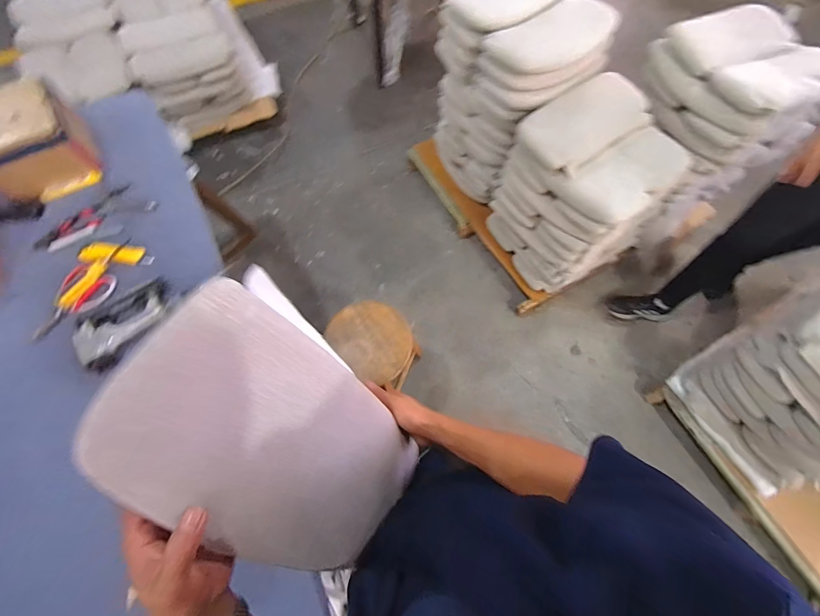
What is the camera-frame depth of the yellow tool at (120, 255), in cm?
82.9
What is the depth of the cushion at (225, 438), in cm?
38.6
